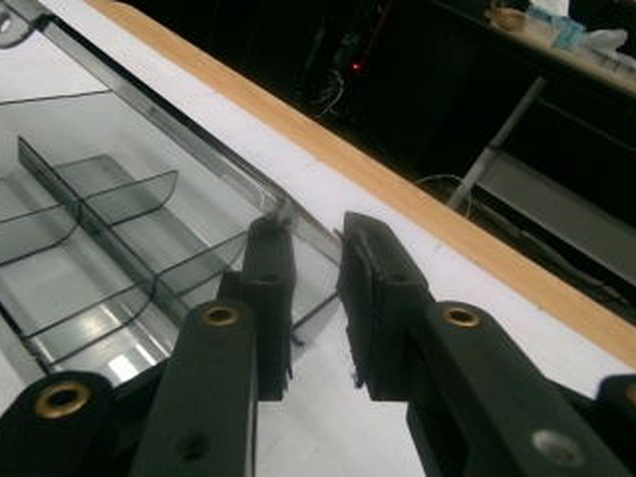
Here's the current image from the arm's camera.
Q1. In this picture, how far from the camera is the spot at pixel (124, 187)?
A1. roughly 21.6cm

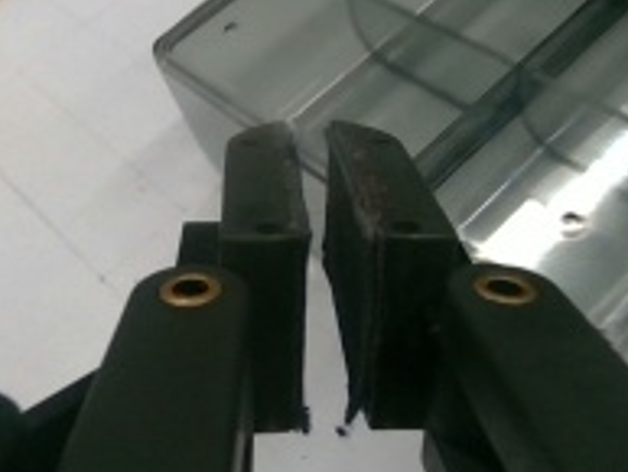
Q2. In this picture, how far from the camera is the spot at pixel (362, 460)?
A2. roughly 15.2cm

